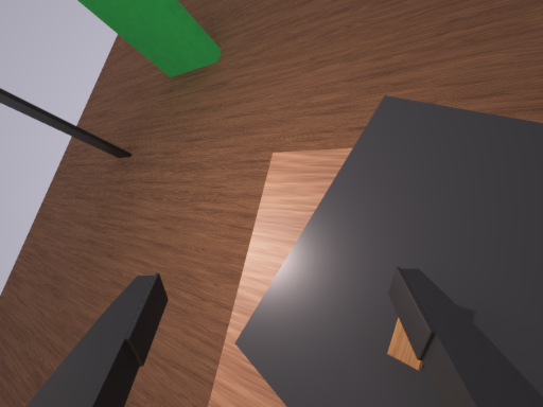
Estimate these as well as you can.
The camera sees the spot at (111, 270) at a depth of 2233 mm.
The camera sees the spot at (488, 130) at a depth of 320 mm.
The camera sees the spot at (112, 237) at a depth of 2389 mm.
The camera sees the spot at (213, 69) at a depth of 2405 mm.
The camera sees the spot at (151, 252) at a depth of 2035 mm.
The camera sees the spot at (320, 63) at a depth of 1740 mm.
